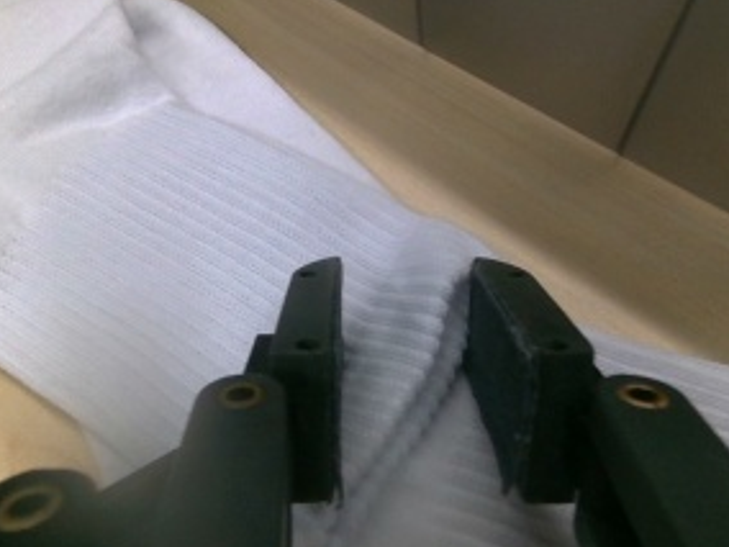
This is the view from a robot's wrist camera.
Tell me the distance from the viewpoint to the spot at pixel 350,355.
Answer:
95 mm from the camera.
Find the depth of the spot at pixel 101,255.
Answer:
About 111 mm from the camera.
Check whether the distance from the camera to the spot at pixel 686,324 is below 72 mm.
Answer:
no
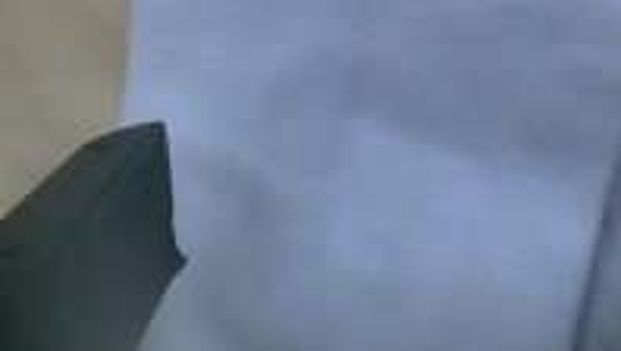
Tell me the distance from the viewpoint to the spot at pixel 305,271.
Answer:
97 mm from the camera.
Find the depth of the spot at pixel 371,324.
Answer:
About 96 mm from the camera.
Check whether the distance from the camera to the spot at pixel 359,42 is below 54 mm.
Answer:
no
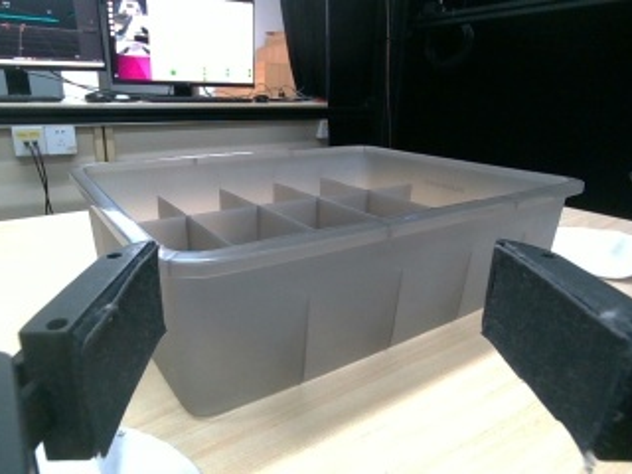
Tell me the distance from the viewpoint to the spot at pixel 550,137.
Answer:
1133 mm from the camera.
Find the depth of the spot at pixel 401,28.
Answer:
About 1395 mm from the camera.
Check whether the distance from the camera to the spot at pixel 36,417 is below 80 mm.
Answer:
yes
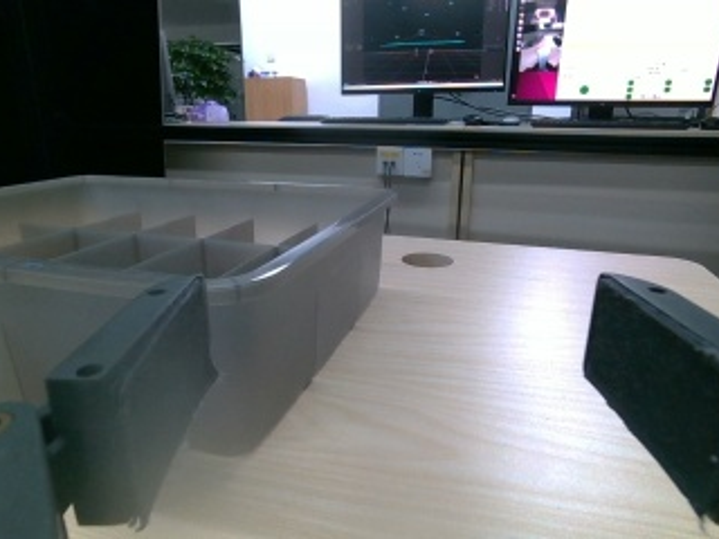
Tell me the distance from the viewpoint to the spot at pixel 650,142.
Answer:
1040 mm from the camera.
Find the depth of the spot at pixel 441,398.
Answer:
About 242 mm from the camera.
Check whether the distance from the camera to the spot at pixel 481,315 is below 500 mm.
Answer:
yes
